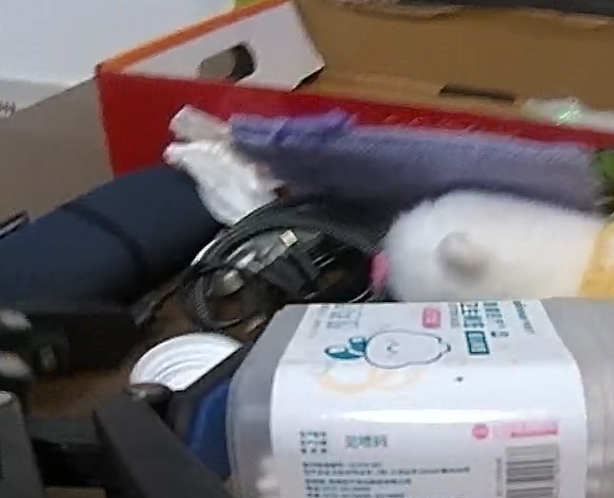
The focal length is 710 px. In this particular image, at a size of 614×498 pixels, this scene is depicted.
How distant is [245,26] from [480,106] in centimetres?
18.5

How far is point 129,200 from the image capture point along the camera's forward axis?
0.326 metres

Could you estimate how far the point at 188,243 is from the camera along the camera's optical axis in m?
0.322

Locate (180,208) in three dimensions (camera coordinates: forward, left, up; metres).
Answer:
(0.325, 0.059, 0.018)

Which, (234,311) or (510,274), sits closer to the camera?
(510,274)

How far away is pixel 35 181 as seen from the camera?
43.9 cm

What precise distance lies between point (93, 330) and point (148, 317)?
9.8 centimetres

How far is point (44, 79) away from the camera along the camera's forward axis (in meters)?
1.210

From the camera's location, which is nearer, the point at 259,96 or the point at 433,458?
the point at 433,458

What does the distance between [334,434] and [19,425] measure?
4.2cm

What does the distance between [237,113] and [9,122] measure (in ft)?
0.976

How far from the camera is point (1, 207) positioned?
409 mm

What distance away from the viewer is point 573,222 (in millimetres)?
224

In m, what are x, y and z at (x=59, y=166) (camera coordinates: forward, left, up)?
(0.459, 0.171, 0.052)

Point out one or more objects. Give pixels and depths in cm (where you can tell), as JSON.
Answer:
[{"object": "clear cotton-swab box", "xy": [457, 411]}, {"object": "plush toy", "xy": [504, 242], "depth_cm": 21.7}]

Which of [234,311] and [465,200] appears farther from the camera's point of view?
[234,311]

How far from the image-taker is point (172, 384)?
0.239 m

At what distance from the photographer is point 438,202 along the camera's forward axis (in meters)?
0.240
